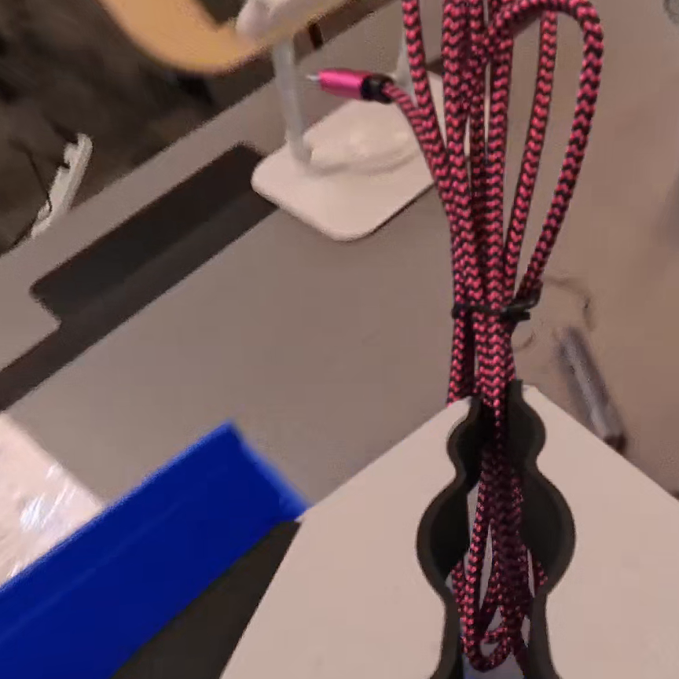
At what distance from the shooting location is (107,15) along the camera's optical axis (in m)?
2.966

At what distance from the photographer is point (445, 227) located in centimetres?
58.5

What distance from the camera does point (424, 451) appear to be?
108mm

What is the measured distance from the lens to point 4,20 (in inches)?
124.19

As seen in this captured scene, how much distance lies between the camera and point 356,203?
636mm

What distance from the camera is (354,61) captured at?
808 mm

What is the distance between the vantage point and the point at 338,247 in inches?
24.02

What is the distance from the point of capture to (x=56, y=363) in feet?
2.016

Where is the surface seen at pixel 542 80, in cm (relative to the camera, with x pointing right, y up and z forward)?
(4.6, 5.5, 14.5)

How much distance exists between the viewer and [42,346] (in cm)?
63.4
